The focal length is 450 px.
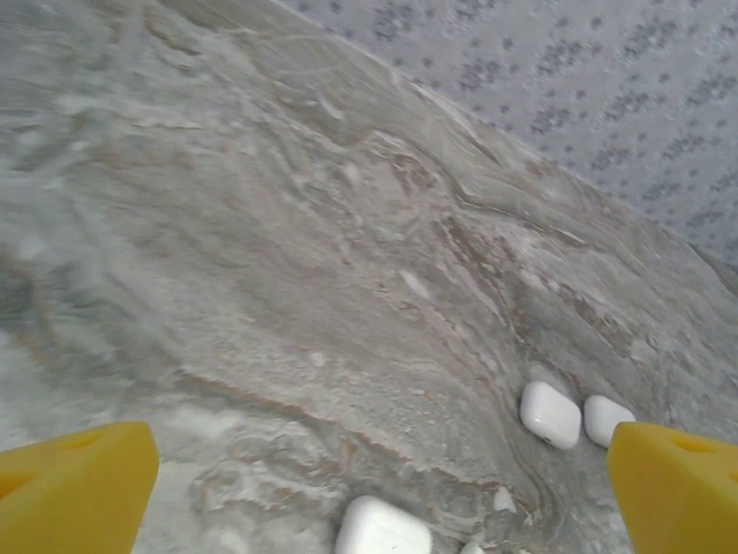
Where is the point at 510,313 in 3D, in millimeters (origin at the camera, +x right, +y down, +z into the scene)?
(129, 34, 429)

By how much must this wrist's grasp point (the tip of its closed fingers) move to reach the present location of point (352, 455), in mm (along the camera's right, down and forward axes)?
(-16, 80, 201)

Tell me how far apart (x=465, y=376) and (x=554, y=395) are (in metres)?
0.08

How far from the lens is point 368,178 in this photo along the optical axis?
40.5 cm

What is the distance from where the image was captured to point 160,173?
11.99 inches

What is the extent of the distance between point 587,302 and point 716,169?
0.31 m

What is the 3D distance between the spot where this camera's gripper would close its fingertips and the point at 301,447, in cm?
20.4

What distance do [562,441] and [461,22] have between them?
0.42 m

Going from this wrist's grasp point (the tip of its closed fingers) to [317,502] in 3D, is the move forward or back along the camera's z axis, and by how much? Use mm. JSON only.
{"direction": "forward", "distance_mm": 177}

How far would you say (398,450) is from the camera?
31.1 cm

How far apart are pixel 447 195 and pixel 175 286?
277 millimetres

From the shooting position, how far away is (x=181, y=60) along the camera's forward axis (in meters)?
0.35

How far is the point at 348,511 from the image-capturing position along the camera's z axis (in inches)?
10.52

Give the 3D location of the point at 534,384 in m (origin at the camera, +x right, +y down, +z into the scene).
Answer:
(0.136, 0.091, 0.385)

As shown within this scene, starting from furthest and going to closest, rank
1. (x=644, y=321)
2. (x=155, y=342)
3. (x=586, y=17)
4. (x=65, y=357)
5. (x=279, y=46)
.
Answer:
(x=644, y=321) > (x=586, y=17) > (x=279, y=46) > (x=155, y=342) > (x=65, y=357)

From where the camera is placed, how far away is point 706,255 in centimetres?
73.8

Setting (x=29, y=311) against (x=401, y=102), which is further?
(x=401, y=102)

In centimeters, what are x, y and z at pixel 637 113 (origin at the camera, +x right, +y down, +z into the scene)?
(32.1, -20.0, 54.7)

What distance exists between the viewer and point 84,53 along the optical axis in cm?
31.2

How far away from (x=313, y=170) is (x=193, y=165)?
0.10 meters

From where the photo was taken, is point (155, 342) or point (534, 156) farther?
point (534, 156)

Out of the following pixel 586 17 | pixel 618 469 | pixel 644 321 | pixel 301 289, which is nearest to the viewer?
pixel 618 469

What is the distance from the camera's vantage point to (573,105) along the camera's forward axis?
543mm

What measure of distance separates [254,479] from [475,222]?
1.030 ft

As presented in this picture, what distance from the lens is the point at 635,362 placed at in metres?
0.50

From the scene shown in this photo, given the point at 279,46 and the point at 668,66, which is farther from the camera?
the point at 668,66

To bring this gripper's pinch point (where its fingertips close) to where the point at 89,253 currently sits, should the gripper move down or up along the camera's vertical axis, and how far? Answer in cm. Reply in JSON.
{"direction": "up", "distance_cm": 4.9}
